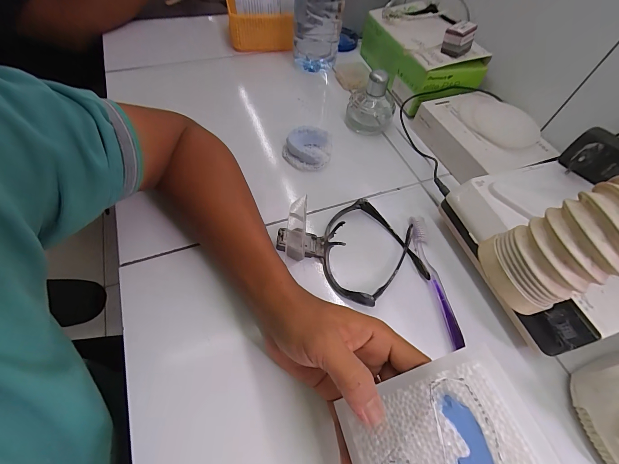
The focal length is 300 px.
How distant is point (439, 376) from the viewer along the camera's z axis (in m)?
0.208

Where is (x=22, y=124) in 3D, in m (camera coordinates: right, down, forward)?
(-0.185, -0.069, 0.192)

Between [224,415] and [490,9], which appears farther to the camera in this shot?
[490,9]

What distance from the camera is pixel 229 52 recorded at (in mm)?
609

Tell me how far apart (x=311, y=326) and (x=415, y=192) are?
27.4 centimetres

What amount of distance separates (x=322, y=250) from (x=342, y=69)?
1.274 feet

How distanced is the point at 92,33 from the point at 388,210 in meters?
0.659

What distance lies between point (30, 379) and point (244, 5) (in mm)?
648

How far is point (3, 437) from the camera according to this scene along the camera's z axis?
0.594 ft

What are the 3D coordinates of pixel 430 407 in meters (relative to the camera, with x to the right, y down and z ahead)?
(0.082, 0.119, 0.201)

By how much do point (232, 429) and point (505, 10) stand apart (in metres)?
0.619

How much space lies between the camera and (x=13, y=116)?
0.189 m

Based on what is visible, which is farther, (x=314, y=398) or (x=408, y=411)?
(x=314, y=398)

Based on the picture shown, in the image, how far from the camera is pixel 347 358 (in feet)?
0.675

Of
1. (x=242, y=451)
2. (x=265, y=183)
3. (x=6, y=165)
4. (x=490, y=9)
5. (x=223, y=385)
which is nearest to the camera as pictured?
(x=6, y=165)

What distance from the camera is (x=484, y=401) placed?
0.627ft

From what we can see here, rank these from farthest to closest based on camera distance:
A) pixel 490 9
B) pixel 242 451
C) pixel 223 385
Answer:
pixel 490 9 > pixel 223 385 > pixel 242 451

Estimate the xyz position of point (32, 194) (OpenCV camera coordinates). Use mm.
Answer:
(-190, -26, 205)

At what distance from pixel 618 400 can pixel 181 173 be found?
0.461 m

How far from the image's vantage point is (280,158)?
100.0 cm

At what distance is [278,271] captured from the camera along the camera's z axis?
282 mm

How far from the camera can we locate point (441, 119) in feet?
1.434

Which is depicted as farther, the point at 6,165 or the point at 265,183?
the point at 265,183
